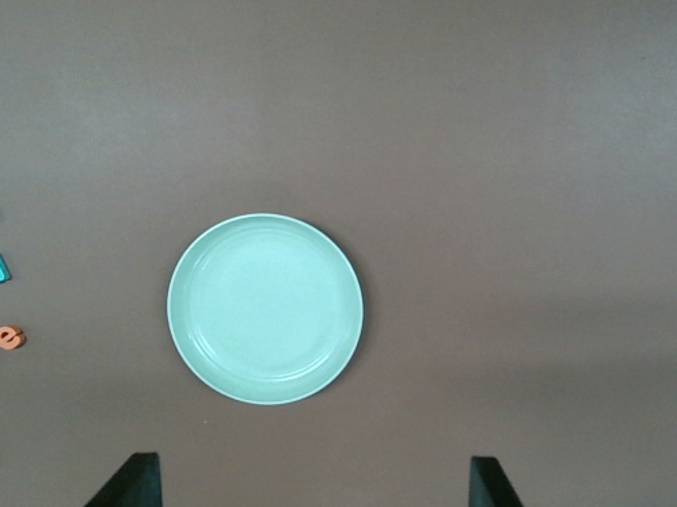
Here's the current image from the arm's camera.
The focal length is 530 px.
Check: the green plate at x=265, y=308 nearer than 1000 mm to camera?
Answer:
yes
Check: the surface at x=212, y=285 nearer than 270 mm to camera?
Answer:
no
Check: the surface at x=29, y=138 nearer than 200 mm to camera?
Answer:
no
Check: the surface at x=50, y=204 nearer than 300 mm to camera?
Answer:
no
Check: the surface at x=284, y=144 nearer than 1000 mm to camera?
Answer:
yes
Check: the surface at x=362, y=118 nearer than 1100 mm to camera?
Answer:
yes
